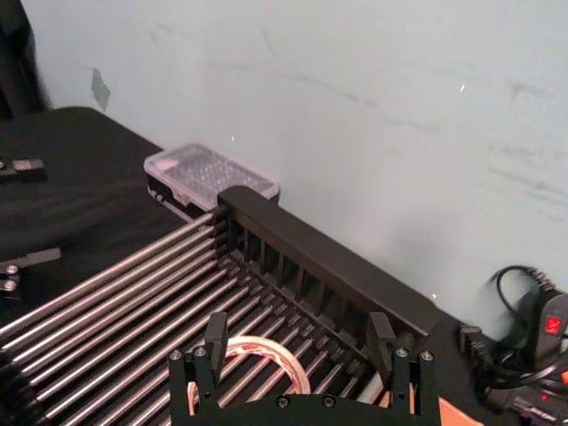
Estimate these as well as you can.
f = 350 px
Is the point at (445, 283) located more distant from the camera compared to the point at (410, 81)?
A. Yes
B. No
A.
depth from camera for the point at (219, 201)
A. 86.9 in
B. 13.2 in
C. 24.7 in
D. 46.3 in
B.
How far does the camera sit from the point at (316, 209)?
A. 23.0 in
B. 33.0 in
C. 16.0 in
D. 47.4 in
C.
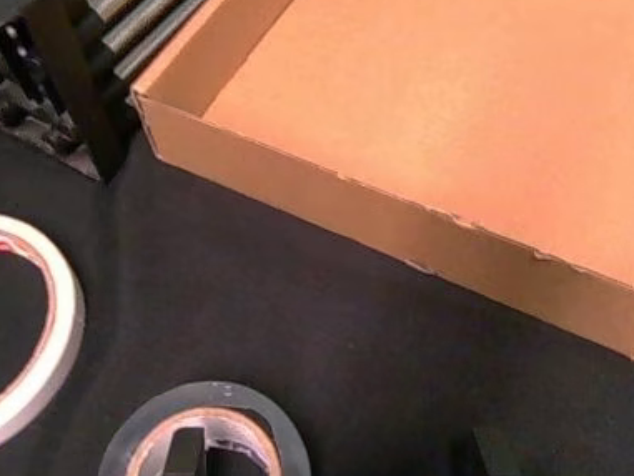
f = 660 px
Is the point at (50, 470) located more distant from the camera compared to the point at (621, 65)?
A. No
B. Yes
A.
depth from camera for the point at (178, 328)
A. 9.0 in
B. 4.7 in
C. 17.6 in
A.
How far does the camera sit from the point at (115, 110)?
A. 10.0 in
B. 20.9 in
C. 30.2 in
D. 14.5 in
A.
